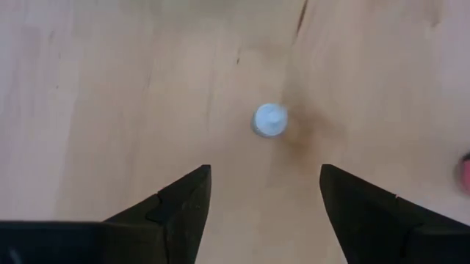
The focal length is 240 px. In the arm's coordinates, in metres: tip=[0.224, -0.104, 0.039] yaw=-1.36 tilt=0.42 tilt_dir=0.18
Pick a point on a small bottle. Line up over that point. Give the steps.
Small bottle: pixel (269, 116)
Going straight down, the gripper lands at: (251, 168)
Offset right in the picture ≈ 0.010 m
Offset up in the picture ≈ 0.032 m
Picture right, in the arm's axes = (cos(yaw), sin(yaw)) = (cos(-1.36), sin(-1.36)) = (0.209, -0.978)
Picture up, in the arm's axes = (-sin(yaw), cos(yaw)) = (0.978, 0.209)
Move = offset right · picture right + offset up · picture up = 0.010 · (0.209, -0.978) + 0.032 · (0.978, 0.209) = (0.033, -0.003) m
Target = tip + move = (0.224, -0.104) + (0.033, -0.003) = (0.257, -0.107) m
Length of the move = √(0.033² + (-0.003)²) = 0.033 m
Lined up to begin with (within 0.02 m)? 0.033 ≥ 0.02, so no
